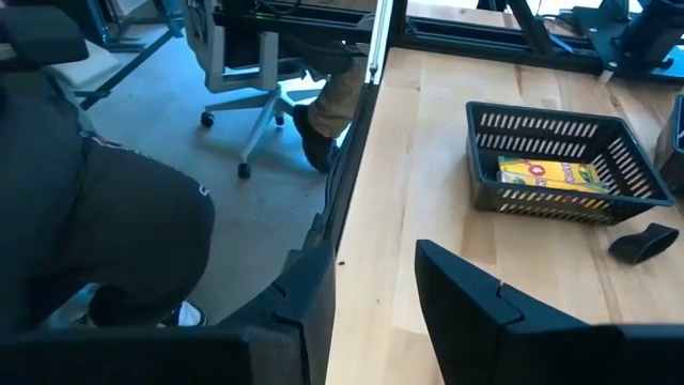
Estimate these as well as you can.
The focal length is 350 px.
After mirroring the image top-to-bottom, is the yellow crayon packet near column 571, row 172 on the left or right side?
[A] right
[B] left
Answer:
[A] right
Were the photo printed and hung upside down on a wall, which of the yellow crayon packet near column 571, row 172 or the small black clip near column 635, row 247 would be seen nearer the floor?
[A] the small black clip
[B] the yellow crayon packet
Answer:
[B] the yellow crayon packet
